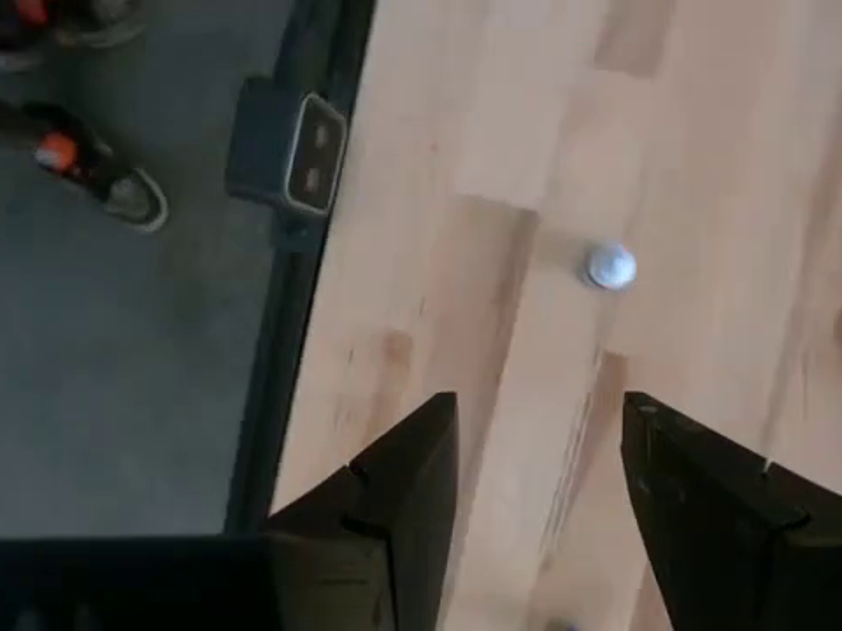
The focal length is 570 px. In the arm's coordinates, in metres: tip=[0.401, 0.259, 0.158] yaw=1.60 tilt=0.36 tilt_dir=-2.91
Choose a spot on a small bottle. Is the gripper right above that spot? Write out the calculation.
Small bottle: pixel (613, 269)
Spot straight below the gripper: (539, 354)
Offset right in the image ≈ 0.029 m
Offset up in the image ≈ 0.037 m
Image right, in the arm's axes = (cos(yaw), sin(yaw)) = (cos(1.60), sin(1.60)) = (-0.029, 1.000)
Image up, in the arm's axes = (-sin(yaw), cos(yaw)) = (-1.000, -0.029)
Move = offset right · image right + offset up · image up = 0.029 · (-0.029, 1.000) + 0.037 · (-1.000, -0.029) = (-0.038, 0.028) m
Goal = tip + move = (0.401, 0.259) + (-0.038, 0.028) = (0.363, 0.287) m
Distance to move = √((-0.038)² + 0.028²) = 0.047 m
Lined up (within 0.02 m)? 0.047 ≥ 0.02, so no
